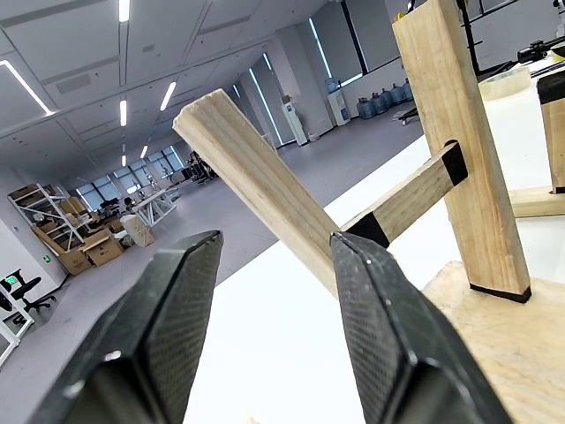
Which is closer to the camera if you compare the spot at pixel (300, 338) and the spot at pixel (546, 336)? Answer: the spot at pixel (546, 336)
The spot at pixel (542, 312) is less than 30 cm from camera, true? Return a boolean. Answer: true
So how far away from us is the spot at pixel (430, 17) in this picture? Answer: 17.4 cm
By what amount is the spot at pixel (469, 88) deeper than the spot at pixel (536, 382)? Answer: 2.8 cm
